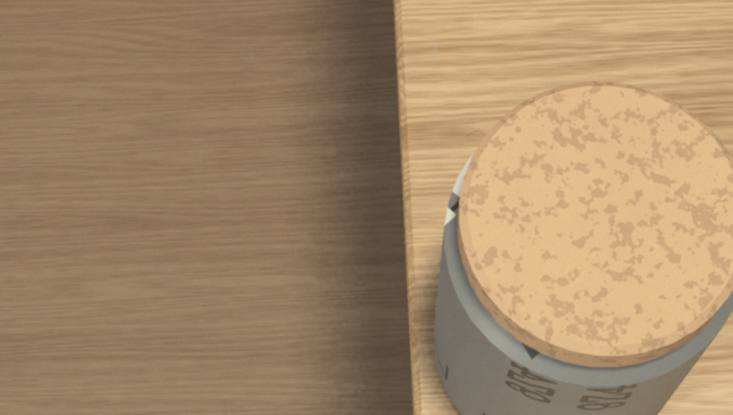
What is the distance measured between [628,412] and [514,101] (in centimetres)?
13.7

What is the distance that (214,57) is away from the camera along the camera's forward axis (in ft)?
4.106

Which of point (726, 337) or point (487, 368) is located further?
point (726, 337)

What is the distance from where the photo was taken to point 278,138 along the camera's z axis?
122.8 centimetres

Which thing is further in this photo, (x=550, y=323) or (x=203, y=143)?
(x=203, y=143)

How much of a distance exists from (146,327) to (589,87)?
0.822m

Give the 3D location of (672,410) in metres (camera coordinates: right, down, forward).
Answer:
(0.094, 0.062, 0.493)

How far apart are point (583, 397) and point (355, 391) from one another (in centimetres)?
76.6

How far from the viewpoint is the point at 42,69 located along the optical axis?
1.250 meters

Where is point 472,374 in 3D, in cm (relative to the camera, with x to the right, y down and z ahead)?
(2.9, 4.6, 43.7)

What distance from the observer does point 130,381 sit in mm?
1165

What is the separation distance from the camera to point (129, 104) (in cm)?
123.9

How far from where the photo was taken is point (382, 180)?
1.215 meters

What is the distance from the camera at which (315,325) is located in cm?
117.8

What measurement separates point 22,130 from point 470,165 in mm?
892

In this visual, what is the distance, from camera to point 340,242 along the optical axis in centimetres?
119.9

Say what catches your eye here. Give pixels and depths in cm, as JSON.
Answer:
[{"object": "jar", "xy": [584, 256], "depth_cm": 38.1}]

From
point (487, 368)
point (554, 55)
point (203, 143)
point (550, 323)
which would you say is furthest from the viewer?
point (203, 143)
